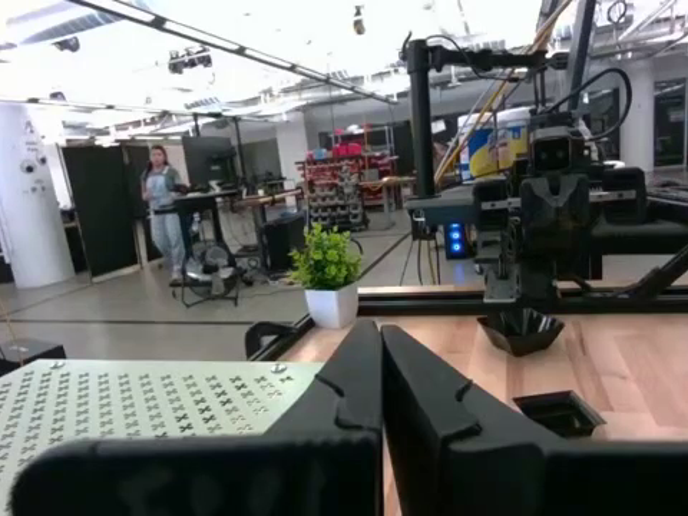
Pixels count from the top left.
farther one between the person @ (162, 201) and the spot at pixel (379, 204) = the spot at pixel (379, 204)
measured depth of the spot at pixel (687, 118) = 395 centimetres
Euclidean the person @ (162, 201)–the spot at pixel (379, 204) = 230 centimetres
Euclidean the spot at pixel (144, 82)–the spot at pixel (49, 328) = 271 centimetres
